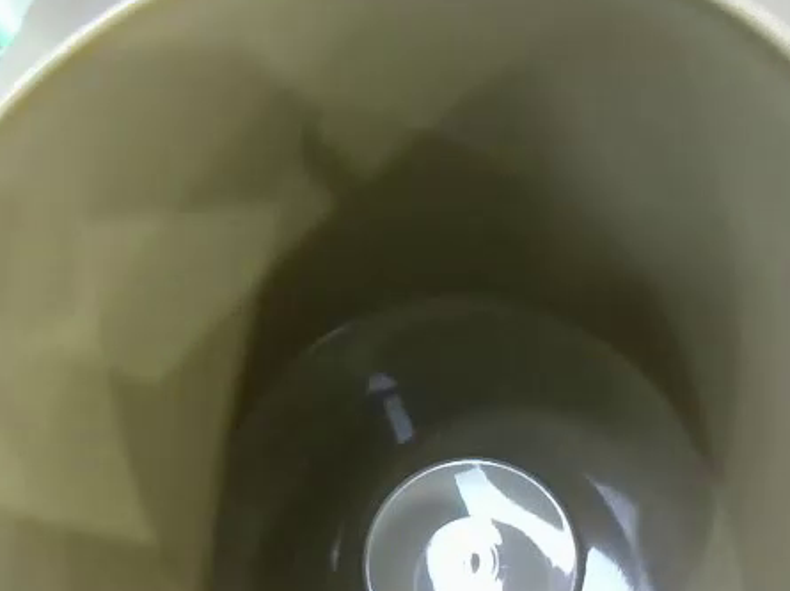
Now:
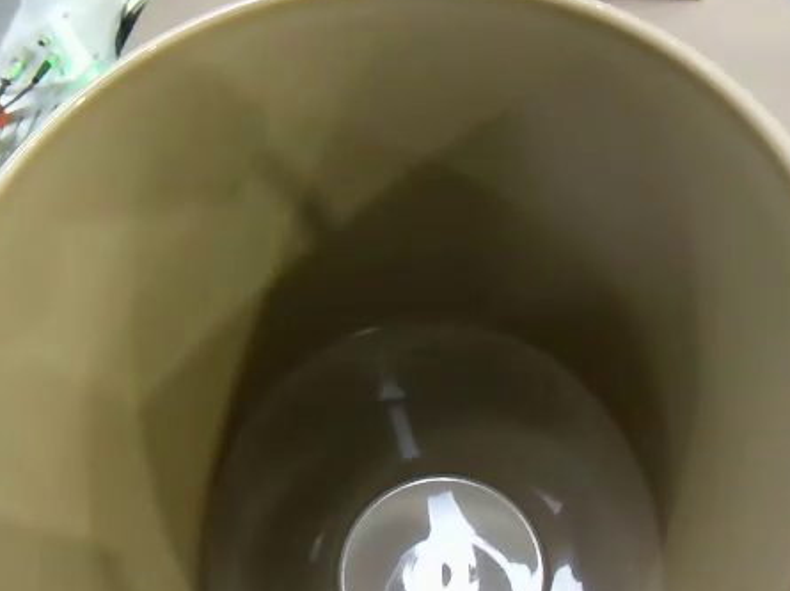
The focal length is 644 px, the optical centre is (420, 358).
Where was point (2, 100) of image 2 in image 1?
out of view
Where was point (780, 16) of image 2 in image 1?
out of view
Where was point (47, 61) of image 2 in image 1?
out of view
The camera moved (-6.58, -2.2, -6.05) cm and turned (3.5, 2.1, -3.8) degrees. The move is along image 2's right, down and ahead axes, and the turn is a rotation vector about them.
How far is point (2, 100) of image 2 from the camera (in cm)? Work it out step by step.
Match in image 1: out of view, so can't triangulate
Depth by eye ≈ 65.8 cm
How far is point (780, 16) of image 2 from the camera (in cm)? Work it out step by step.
Match in image 1: out of view, so can't triangulate
Depth by eye ≈ 41.5 cm
